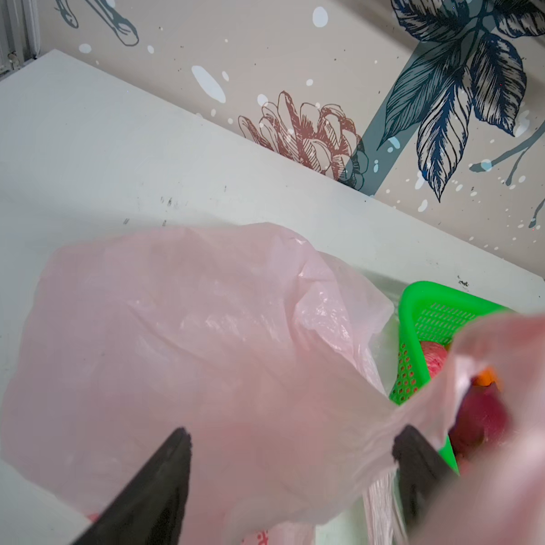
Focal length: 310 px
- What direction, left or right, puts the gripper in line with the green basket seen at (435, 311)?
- That's right.
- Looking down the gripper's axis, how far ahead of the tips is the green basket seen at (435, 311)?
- Close to 0.253 metres.
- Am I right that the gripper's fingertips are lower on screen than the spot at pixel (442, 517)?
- No.
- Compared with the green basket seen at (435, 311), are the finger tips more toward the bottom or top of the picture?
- The finger tips are closer to the bottom edge than the green basket seen at (435, 311).
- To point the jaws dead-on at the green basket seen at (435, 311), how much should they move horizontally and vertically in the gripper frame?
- Shift 0.178 metres to the right and 0.130 metres down.
